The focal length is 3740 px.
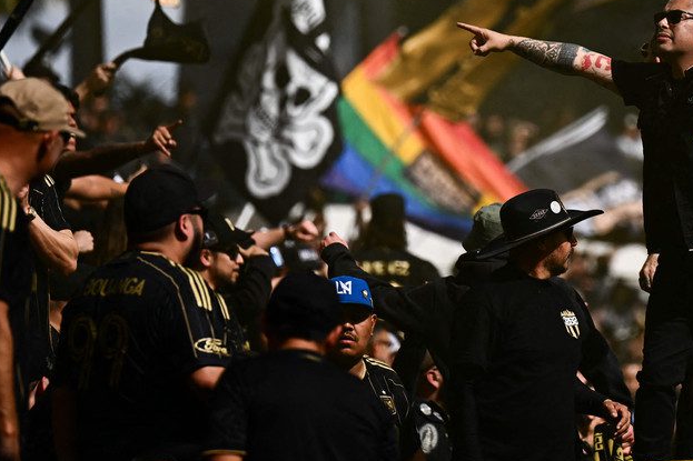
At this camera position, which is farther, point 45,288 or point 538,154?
point 538,154

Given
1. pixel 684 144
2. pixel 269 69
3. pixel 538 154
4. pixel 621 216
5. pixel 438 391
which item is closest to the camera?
pixel 684 144

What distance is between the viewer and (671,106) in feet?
47.8

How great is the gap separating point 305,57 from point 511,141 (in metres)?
19.1

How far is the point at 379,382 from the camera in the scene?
49.6 ft

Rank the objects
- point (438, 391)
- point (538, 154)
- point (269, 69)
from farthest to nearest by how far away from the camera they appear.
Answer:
point (538, 154), point (269, 69), point (438, 391)

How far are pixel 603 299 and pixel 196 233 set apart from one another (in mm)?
23988

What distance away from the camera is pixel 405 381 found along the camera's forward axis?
1685 cm

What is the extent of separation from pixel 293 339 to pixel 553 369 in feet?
12.1

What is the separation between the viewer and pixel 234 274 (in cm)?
1648

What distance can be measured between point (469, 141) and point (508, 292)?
23.8m

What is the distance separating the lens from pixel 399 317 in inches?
628

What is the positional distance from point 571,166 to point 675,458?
29834 millimetres

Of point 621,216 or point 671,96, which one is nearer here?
point 671,96

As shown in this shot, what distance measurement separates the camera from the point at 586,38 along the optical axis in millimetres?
71156

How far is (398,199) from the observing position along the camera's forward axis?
19563 millimetres

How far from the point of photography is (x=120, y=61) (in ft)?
60.2

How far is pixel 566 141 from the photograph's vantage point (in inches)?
1724

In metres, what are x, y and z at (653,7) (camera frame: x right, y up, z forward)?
(5.75, 4.19, 69.93)

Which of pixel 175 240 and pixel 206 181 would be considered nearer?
pixel 175 240

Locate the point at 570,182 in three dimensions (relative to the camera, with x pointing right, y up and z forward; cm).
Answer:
(260, 55, 4339)

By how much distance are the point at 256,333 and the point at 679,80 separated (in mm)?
3009

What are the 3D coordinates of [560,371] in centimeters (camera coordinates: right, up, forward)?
(85, -56, 1485)
